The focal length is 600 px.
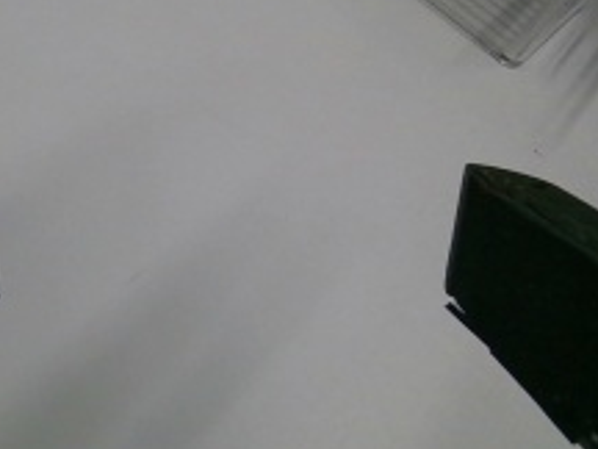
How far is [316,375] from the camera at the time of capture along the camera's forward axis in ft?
0.67

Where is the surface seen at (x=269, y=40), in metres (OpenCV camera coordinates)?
(-0.014, -0.084, 0.273)

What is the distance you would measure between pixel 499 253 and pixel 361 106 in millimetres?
186

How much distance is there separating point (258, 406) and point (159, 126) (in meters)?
0.11

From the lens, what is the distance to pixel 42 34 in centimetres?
22.5

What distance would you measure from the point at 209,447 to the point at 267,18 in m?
0.19

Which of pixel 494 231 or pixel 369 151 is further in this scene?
pixel 369 151

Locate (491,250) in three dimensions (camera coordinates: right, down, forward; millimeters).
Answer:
(29, 4, 99)

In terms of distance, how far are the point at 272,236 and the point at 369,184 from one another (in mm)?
53

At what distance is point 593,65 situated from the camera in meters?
0.36

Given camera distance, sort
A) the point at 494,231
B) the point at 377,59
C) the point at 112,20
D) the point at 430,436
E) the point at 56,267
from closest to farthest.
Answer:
1. the point at 494,231
2. the point at 56,267
3. the point at 430,436
4. the point at 112,20
5. the point at 377,59

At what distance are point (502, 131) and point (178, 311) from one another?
0.19 m

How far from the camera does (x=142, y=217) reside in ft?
0.67

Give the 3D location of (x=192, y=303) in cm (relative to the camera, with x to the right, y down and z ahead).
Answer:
(-3.6, 2.6, 19.9)

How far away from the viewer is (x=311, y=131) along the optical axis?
0.26 m

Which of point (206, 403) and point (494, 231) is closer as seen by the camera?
point (494, 231)

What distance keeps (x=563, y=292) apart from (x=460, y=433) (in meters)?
0.14

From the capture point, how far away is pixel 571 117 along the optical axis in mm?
328

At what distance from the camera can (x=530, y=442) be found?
8.94 inches

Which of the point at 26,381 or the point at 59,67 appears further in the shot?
the point at 59,67

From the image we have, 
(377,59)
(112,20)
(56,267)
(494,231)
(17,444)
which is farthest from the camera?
(377,59)

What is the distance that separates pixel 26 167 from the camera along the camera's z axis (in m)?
0.20

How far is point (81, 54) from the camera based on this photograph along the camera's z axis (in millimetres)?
228
